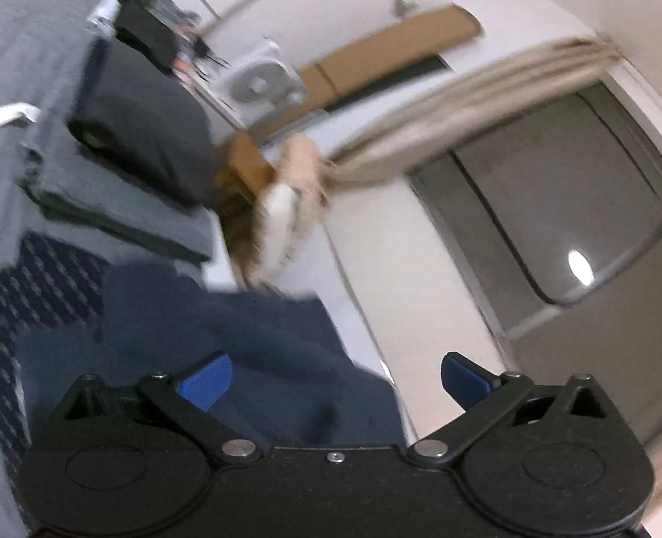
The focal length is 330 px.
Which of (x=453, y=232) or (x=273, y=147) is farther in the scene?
(x=273, y=147)

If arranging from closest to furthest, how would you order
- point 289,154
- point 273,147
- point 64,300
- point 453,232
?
point 64,300 < point 289,154 < point 453,232 < point 273,147

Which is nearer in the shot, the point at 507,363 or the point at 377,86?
the point at 507,363

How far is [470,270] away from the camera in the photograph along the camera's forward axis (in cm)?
115.6

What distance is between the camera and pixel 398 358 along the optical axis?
44.51 inches

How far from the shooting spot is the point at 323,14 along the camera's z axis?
4.099 ft

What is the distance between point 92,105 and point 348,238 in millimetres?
1078

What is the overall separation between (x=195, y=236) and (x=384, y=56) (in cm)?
140.1

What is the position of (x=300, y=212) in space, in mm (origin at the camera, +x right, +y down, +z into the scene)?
(-94, -176, 1020)

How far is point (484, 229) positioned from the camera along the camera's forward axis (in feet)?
3.90

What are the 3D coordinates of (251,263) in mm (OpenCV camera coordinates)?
(-246, -18, 1007)

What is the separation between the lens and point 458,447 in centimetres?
6.0

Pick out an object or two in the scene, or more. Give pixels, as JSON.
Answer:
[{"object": "navy garment", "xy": [261, 336]}, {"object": "patterned cloth", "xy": [42, 283]}]

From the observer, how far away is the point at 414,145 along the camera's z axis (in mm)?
1150

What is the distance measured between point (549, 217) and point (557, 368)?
0.60 m

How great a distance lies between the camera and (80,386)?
0.08 m

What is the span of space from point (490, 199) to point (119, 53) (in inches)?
50.70

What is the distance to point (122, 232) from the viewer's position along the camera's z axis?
0.29 metres
